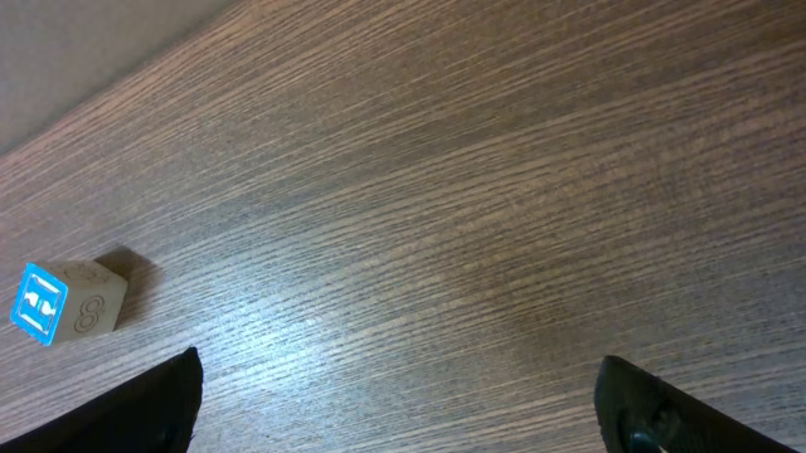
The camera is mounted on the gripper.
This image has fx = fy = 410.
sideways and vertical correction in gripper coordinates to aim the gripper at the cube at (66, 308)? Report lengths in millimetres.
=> Left 146 millimetres / down 36 millimetres.
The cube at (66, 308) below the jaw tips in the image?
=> No.
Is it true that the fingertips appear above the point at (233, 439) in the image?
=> Yes.
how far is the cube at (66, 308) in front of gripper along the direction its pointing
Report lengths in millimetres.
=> Roughly 73 millimetres.
